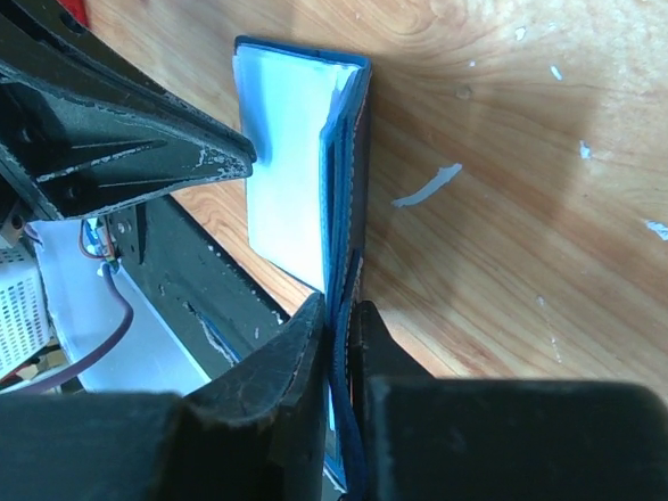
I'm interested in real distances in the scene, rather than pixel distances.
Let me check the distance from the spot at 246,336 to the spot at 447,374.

159mm.

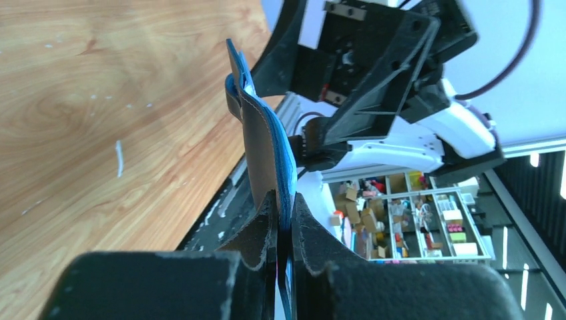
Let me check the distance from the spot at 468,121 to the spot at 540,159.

4466mm.

